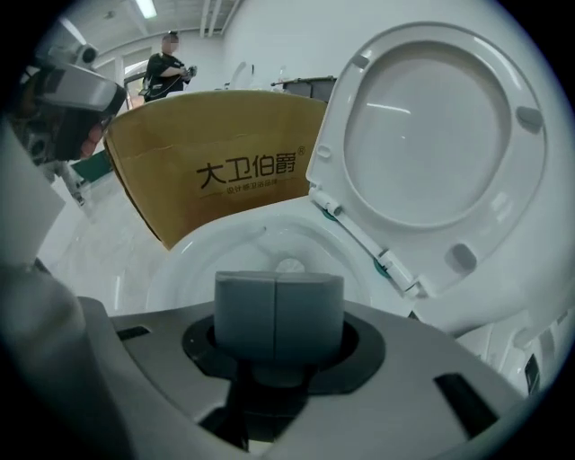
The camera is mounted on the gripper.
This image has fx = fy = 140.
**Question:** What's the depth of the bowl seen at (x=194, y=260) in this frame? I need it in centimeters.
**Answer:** approximately 22.7 centimeters

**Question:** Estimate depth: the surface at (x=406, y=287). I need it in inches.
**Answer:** approximately 6.6 inches

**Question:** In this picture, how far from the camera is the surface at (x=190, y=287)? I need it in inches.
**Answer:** approximately 8.1 inches

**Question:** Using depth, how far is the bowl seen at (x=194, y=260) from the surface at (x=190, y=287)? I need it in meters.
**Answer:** approximately 0.052 meters

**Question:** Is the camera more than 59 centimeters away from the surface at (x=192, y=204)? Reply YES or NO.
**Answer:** NO

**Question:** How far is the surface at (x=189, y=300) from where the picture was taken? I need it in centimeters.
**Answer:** approximately 19.5 centimeters

